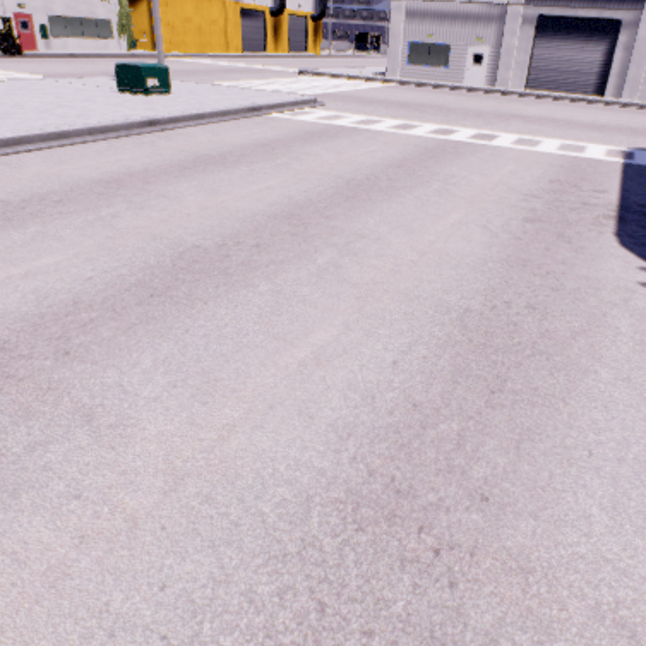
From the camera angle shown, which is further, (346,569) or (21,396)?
(21,396)

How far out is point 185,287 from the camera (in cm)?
641

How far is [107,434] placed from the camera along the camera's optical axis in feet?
13.5

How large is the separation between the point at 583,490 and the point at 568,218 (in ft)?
23.4

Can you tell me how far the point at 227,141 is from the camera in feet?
48.2

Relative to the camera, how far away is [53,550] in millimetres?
3214

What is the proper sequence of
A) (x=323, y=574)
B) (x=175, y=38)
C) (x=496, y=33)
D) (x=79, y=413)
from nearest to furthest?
1. (x=323, y=574)
2. (x=79, y=413)
3. (x=496, y=33)
4. (x=175, y=38)

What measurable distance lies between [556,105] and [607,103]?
458 centimetres

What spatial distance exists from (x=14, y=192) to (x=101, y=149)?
385 centimetres

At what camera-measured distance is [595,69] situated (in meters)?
33.4

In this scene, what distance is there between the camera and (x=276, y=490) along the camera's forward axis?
3609 mm

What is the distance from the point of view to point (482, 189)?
36.7 ft

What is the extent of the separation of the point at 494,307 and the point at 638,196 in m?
7.49

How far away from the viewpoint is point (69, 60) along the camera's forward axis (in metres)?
38.7

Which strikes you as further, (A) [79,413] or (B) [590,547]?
(A) [79,413]

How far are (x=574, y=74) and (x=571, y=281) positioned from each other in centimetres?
3391

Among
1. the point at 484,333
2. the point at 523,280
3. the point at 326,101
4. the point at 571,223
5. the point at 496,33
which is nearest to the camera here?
the point at 484,333

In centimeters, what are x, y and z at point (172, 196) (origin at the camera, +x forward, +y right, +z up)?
(976, -256, 220)

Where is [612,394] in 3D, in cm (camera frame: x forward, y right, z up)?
(461, 256, -63)

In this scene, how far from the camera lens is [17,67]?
31.4 metres

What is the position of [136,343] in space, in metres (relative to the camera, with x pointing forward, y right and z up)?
(5.26, -1.70, -0.19)

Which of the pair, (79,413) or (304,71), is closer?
(79,413)

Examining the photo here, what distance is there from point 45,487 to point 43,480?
0.07m
